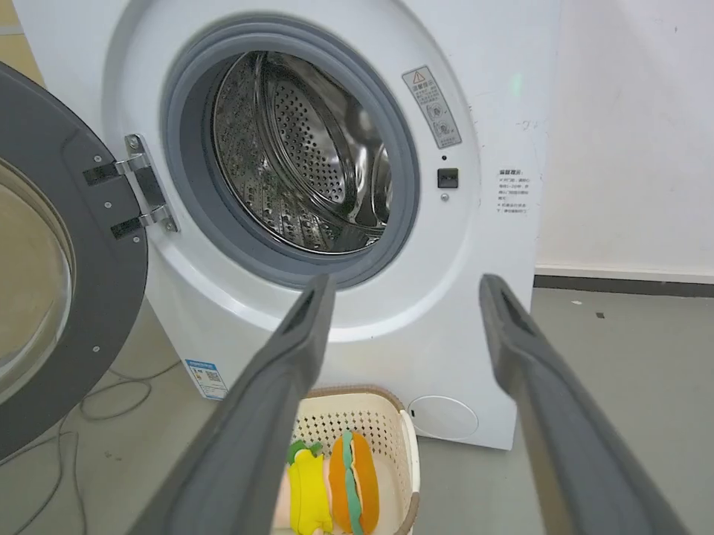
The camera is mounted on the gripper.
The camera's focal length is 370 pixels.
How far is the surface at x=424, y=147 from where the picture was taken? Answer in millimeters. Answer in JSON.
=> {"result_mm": 381}
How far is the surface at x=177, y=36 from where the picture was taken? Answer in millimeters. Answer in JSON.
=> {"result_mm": 414}
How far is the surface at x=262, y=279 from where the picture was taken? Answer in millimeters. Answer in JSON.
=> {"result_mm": 570}
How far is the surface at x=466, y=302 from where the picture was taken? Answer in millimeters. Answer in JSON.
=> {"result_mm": 442}
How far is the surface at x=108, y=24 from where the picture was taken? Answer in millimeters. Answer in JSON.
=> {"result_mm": 420}
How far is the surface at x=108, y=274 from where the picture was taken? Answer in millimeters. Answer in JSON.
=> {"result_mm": 503}
